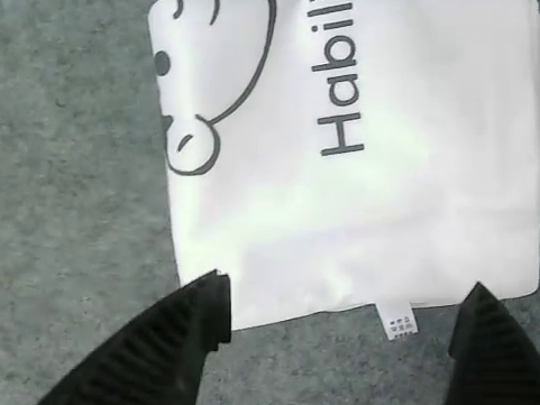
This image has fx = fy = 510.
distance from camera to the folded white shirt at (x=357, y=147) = 21.8 centimeters.
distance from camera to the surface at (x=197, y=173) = 21.4 centimeters.
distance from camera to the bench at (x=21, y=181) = 23.8 centimeters.
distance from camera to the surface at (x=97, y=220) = 24.1 centimeters.
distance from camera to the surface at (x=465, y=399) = 8.9 centimeters.
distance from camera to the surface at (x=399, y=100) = 21.4 centimeters.
